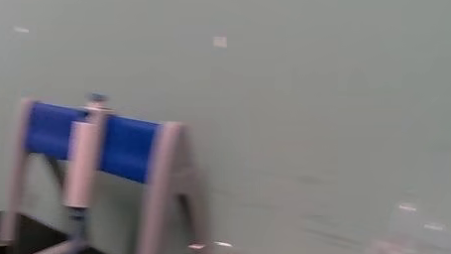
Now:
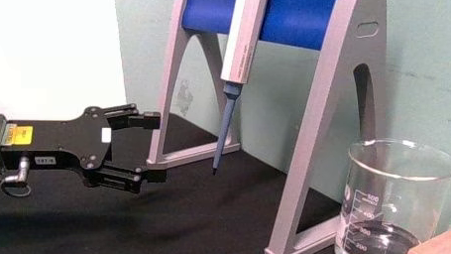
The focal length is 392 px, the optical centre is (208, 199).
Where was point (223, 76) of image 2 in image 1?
[69, 203]
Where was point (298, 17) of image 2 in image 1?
[129, 156]
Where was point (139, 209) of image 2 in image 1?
out of view
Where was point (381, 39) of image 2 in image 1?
[192, 173]
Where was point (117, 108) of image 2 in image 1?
out of view
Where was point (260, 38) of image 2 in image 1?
[99, 168]
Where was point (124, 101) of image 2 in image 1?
out of view
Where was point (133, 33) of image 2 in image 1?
out of view
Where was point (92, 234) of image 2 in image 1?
out of view
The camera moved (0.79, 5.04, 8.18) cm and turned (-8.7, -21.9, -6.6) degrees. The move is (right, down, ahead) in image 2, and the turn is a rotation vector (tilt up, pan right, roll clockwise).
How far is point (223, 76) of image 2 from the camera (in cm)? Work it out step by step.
In image 1: (69, 203)
Lens distortion: small
Corrected for the turn = (69, 203) rotated by (8.7, 21.9, 6.6) degrees = (227, 137)
Shift in y = 137 - 76 = 61 px
Pixels from centre = 137 - 199 = -62 px
Depth = (focal length · move down - pixels from centre · move ahead) / shift = (392 · 5.04 - (-62) · 8.18) / 61 = (1975.68 - (-507.16)) / 61 = 2482.84 / 61 = 40.7 cm
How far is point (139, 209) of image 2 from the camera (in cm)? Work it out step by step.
In image 1: out of view, so can't triangulate
Estimated depth ≈ 49.6 cm
